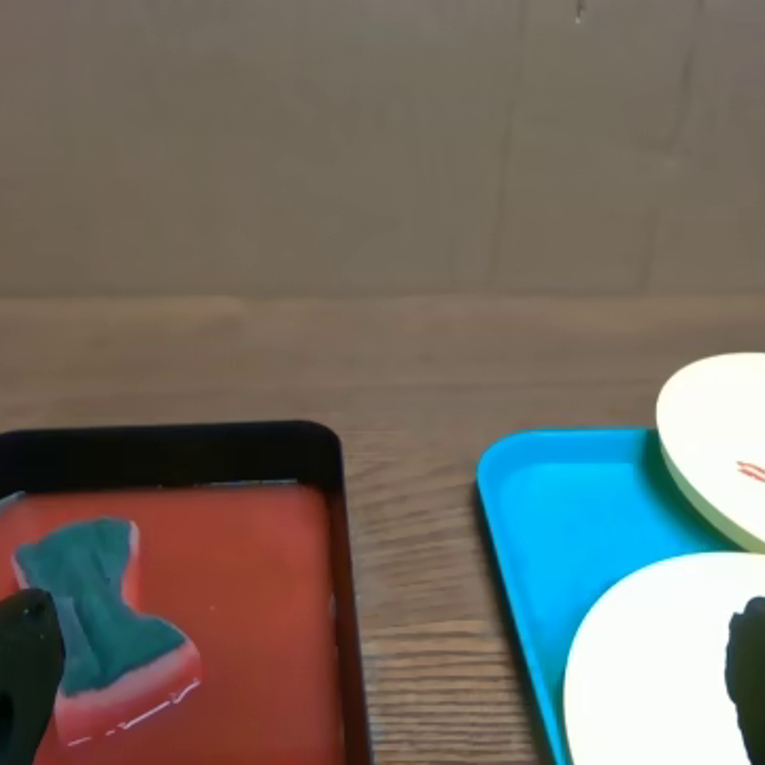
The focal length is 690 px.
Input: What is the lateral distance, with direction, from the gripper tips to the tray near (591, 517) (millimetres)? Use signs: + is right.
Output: +103
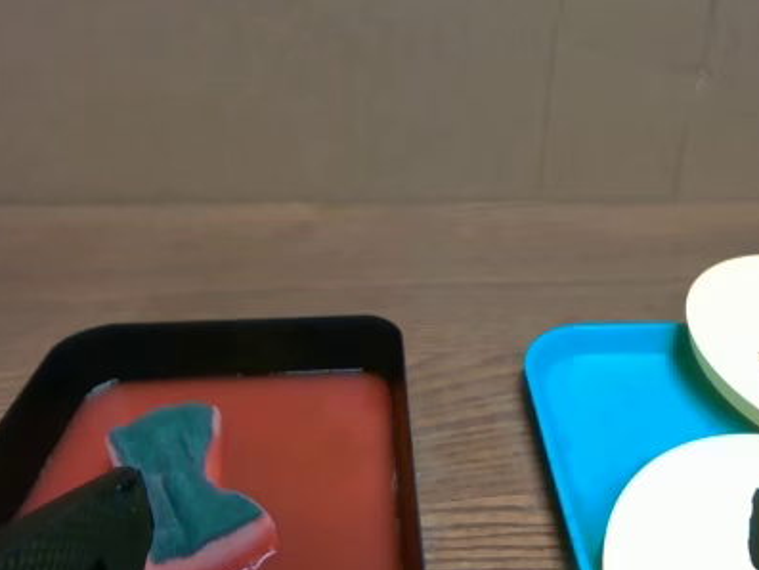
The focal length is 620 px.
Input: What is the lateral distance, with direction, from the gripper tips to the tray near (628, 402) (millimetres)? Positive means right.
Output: +103
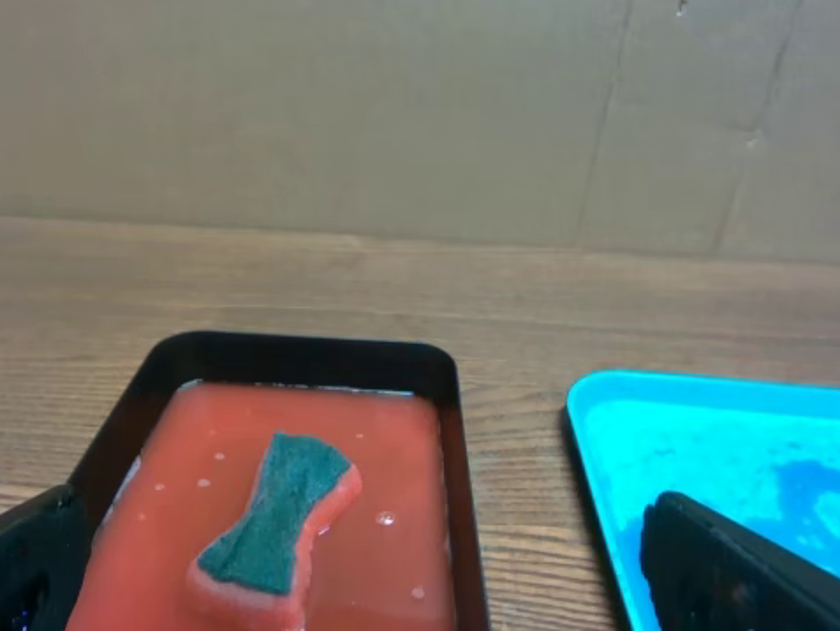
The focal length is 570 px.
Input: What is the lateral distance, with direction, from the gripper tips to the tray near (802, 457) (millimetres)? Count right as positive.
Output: +261
